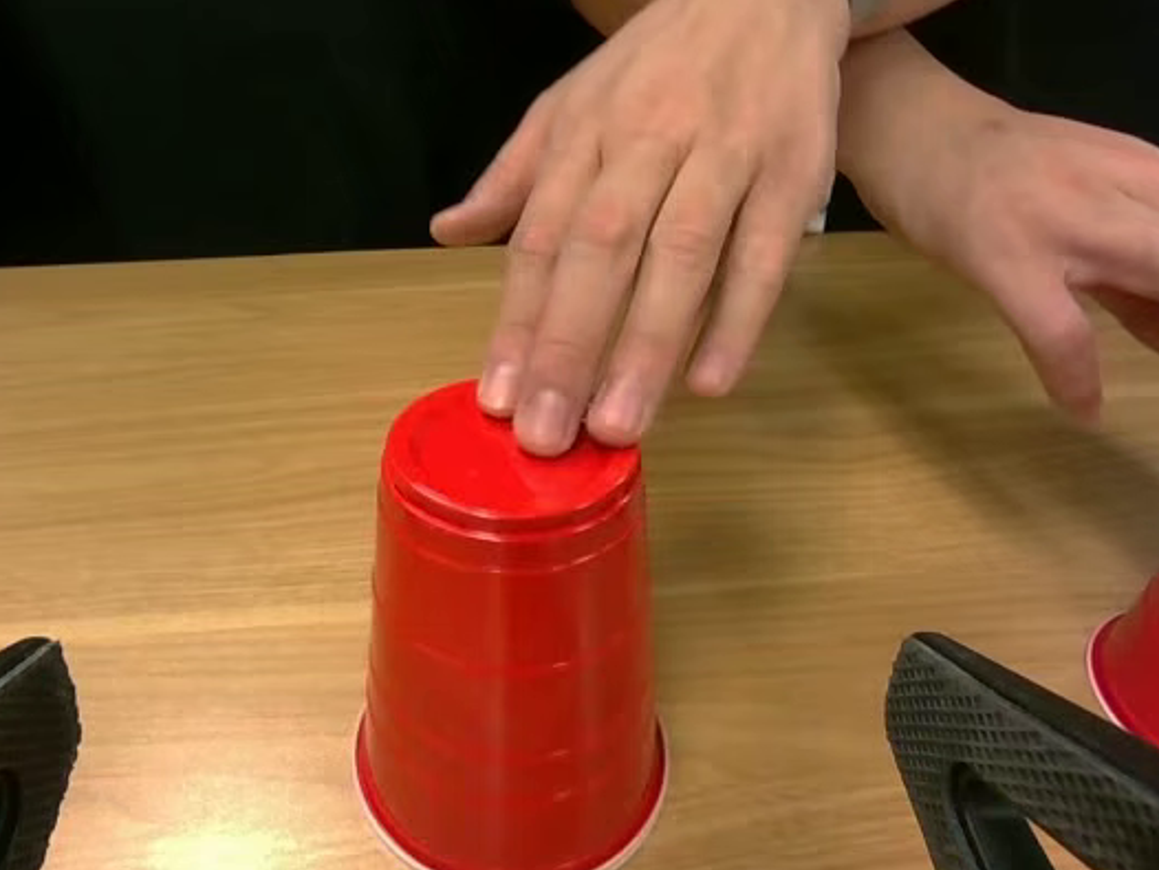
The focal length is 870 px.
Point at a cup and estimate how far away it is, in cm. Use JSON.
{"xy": [512, 747], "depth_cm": 20.4}
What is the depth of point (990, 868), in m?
0.07
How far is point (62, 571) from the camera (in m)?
0.33
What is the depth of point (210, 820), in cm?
24.4
